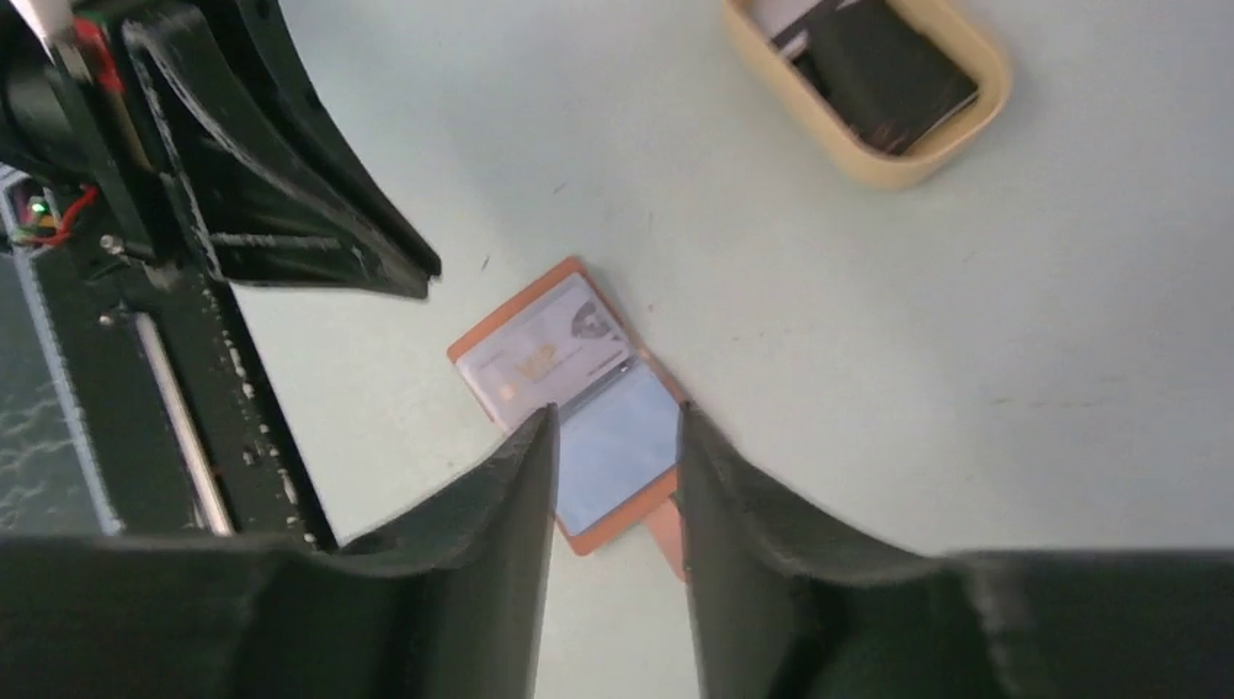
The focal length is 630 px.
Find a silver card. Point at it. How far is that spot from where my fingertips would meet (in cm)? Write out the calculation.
Where the fingertips would meet: at (615, 421), depth ≈ 14.9 cm
Silver card: at (559, 348), depth ≈ 38.9 cm
Forward = object depth − fingertip depth = 38.9 − 14.9 = 24.0 cm
Right of the fingertips ≈ -3.7 cm
Down from the fingertips ≈ -1.7 cm
Total distance = √(forward² + right² + down²) = √(24.0² + (-3.7)² + (-1.7)²) = 24.3 cm
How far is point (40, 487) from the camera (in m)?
0.43
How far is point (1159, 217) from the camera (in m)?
0.37
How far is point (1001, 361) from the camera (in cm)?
36.7
